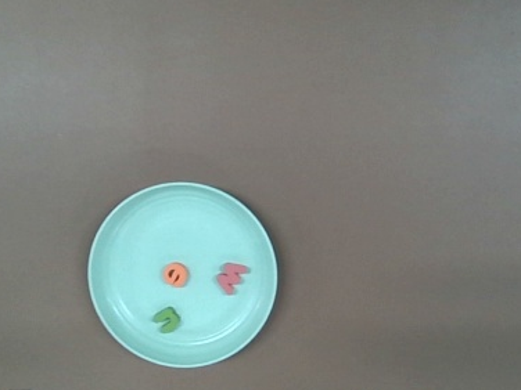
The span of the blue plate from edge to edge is 8in.
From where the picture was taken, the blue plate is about 22in away.
